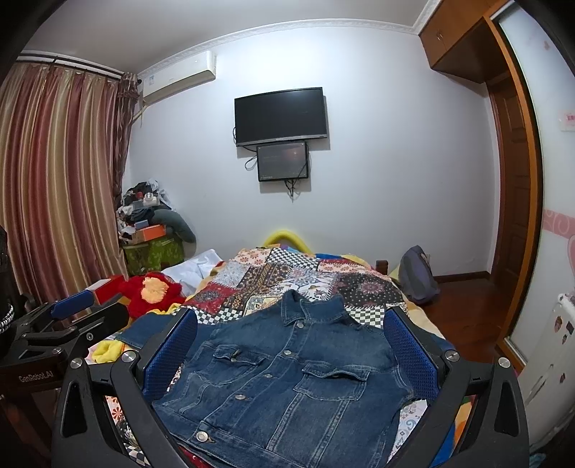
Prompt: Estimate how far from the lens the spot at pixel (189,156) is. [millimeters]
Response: 1792 mm

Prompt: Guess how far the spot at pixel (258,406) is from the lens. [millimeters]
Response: 258 mm

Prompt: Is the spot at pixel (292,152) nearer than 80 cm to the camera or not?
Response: no

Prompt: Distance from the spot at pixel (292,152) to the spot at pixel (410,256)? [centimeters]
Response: 125.8 cm

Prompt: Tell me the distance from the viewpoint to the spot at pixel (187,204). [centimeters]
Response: 191.5 cm

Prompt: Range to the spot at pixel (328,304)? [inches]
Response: 24.0 in

